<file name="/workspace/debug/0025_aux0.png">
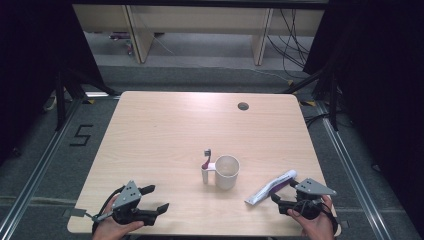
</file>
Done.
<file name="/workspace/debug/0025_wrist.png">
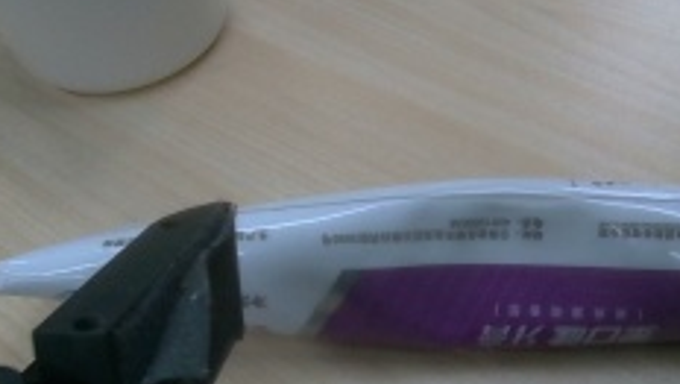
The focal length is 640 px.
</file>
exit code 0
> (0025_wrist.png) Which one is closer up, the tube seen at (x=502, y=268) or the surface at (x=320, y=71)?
the tube seen at (x=502, y=268)
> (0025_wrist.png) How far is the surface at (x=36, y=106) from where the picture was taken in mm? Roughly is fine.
215 millimeters
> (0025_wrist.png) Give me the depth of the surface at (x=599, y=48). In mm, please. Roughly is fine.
201 millimeters
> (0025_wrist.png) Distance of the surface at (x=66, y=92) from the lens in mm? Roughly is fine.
218 millimeters
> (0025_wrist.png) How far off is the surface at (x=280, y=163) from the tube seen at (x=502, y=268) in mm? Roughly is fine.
81 millimeters
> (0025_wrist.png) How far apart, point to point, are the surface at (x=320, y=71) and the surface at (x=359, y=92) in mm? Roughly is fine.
17 millimeters
